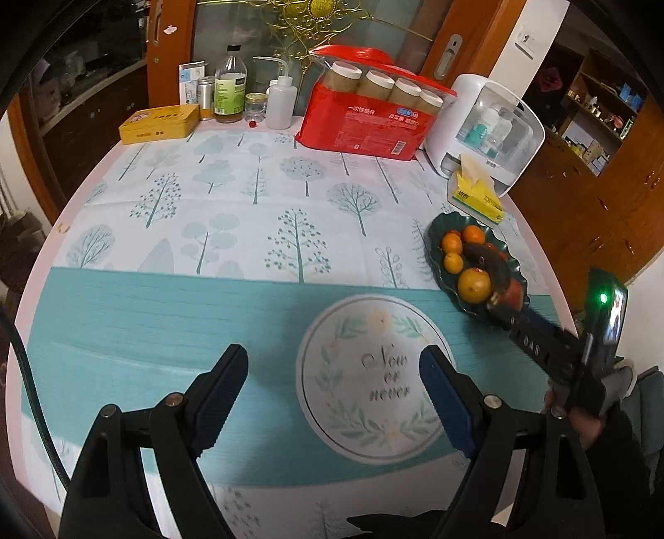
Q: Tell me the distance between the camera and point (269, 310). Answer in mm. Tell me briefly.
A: Somewhere near 278 millimeters.
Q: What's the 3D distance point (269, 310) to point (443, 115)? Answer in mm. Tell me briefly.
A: Close to 595 millimeters.
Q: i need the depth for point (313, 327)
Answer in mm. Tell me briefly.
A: Maybe 280 millimeters.
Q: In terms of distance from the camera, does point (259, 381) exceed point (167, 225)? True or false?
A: false
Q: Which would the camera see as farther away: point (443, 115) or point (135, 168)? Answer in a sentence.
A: Point (443, 115), it's more distant.
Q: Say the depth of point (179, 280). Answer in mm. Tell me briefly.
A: Somewhere near 266 millimeters.
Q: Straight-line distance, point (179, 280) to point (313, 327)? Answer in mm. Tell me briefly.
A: Just about 168 millimeters.
